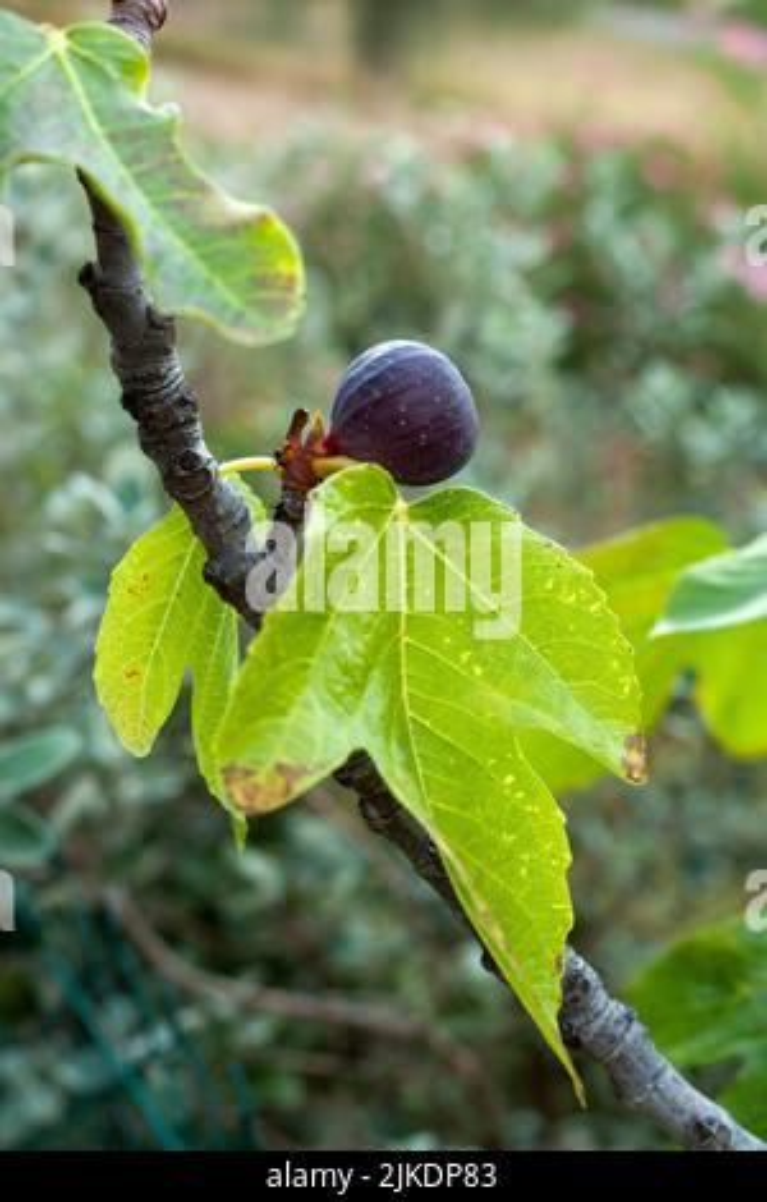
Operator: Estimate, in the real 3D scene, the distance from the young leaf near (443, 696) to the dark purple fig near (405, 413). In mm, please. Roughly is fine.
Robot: Estimated: 83 millimetres.
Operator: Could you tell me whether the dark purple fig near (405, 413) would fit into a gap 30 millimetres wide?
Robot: No
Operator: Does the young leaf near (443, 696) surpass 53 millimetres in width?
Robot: Yes
